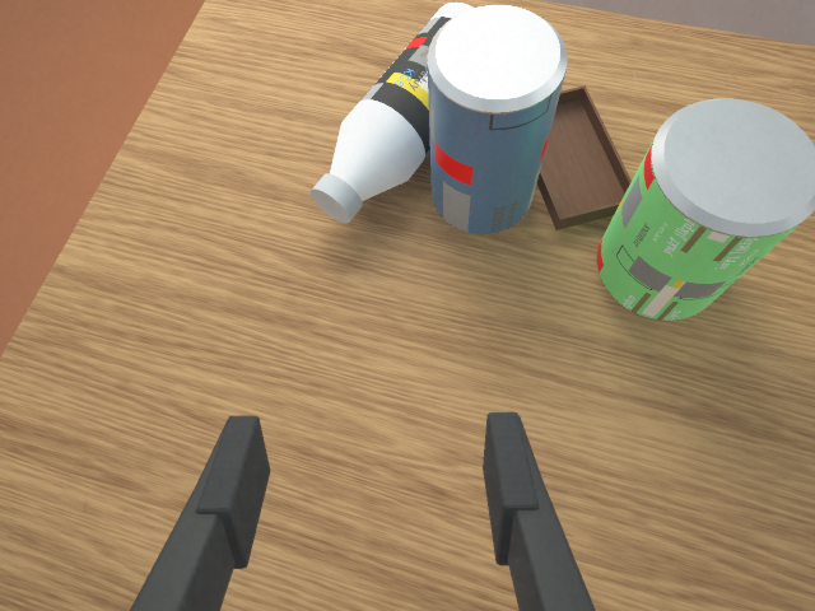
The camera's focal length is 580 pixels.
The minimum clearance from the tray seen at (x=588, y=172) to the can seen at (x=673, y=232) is 4 mm.
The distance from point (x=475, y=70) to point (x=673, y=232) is 117 mm.
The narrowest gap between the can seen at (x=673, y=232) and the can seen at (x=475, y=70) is 49 mm.
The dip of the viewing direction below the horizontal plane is 68°.
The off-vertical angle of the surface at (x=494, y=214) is 0°.
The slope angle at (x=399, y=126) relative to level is 31°.
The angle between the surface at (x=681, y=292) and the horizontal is 90°.
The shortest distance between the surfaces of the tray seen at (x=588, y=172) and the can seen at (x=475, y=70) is 4 mm.
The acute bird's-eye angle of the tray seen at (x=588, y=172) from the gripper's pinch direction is 76°.
